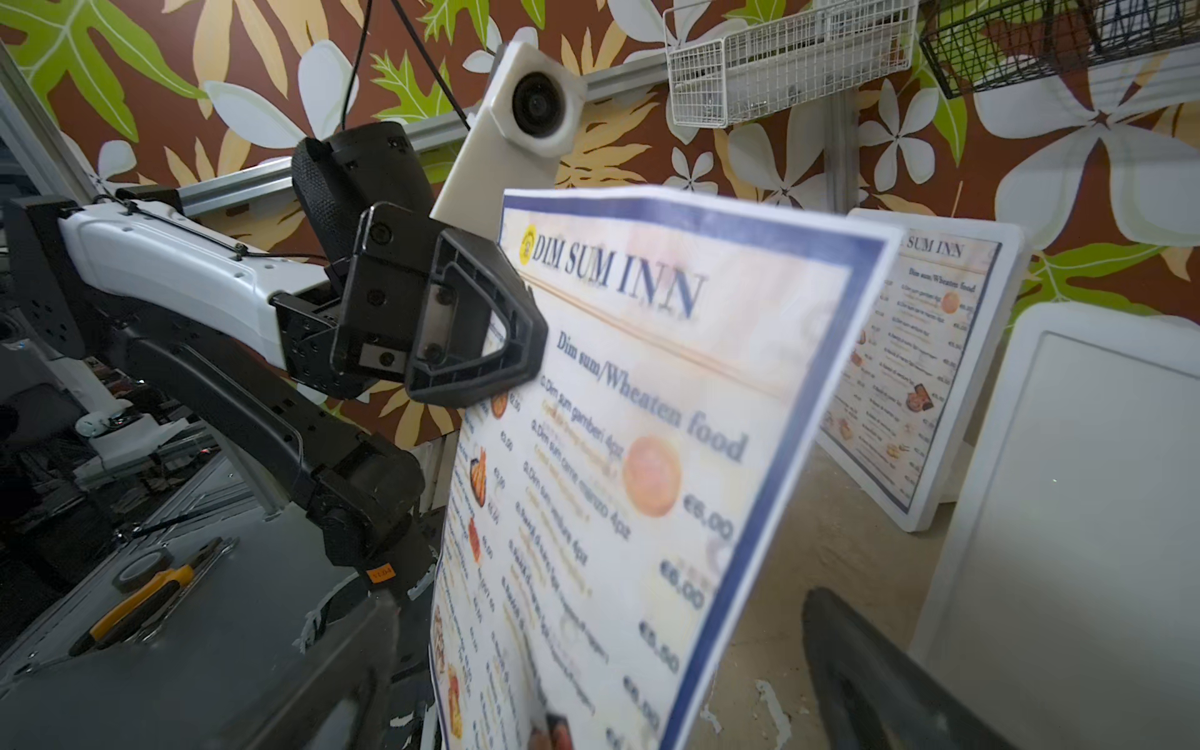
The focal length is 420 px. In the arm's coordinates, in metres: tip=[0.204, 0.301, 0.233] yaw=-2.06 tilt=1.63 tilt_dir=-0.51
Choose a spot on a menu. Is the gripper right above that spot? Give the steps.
Menu: pixel (902, 368)
Where the gripper would land: (600, 614)
Gap right in the image ≈ 0.225 m
Gap up in the image ≈ 0.246 m
Image right, in the arm's axes = (cos(yaw), sin(yaw)) = (cos(-2.06), sin(-2.06)) = (-0.470, -0.883)
Image up, in the arm's axes = (-sin(yaw), cos(yaw)) = (0.883, -0.470)
Move = gap right · image right + gap up · image up = 0.225 · (-0.470, -0.883) + 0.246 · (0.883, -0.470) = (0.111, -0.314) m
Goal = tip + move = (0.204, 0.301) + (0.111, -0.314) = (0.315, -0.013) m
Length of the move = √(0.111² + (-0.314)²) = 0.333 m
Lined up (within 0.02 m)? 0.333 ≥ 0.02, so no
